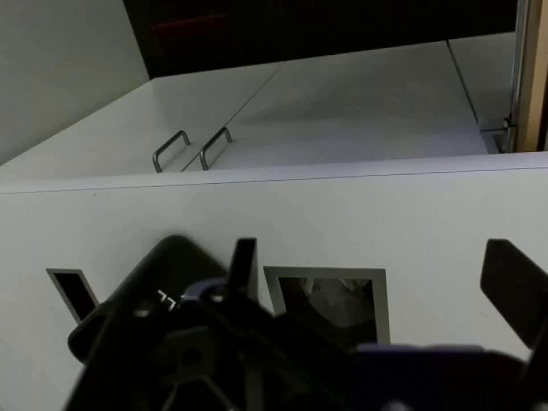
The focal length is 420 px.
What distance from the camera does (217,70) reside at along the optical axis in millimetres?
1294

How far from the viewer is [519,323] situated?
132 millimetres

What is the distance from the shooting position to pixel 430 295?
0.528 metres

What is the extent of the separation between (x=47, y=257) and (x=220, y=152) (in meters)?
0.326

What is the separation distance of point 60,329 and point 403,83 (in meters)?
0.804

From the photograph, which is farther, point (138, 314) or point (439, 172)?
point (439, 172)

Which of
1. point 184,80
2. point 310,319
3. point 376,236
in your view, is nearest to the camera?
point 376,236

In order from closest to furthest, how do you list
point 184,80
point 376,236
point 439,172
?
point 439,172 → point 376,236 → point 184,80

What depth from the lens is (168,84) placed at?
122.9cm

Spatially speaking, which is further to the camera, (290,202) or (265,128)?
(265,128)

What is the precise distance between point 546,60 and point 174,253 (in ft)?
1.567

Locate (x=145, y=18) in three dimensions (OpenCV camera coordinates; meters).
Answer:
(-0.409, -0.597, 1.356)

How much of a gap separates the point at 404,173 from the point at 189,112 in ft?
1.914

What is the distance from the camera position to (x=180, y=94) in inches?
42.49

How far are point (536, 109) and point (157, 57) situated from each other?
123.9cm

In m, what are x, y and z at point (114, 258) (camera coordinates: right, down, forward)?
(-0.243, 0.081, 0.650)

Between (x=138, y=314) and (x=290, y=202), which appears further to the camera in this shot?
(x=290, y=202)

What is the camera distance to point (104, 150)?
0.796 meters

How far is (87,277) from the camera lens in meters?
0.691

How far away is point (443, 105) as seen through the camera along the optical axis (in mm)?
671

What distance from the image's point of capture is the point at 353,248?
0.522 m

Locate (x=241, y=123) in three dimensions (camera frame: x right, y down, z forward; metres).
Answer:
(-0.061, -0.155, 0.790)

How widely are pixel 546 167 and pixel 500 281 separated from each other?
33.6 cm
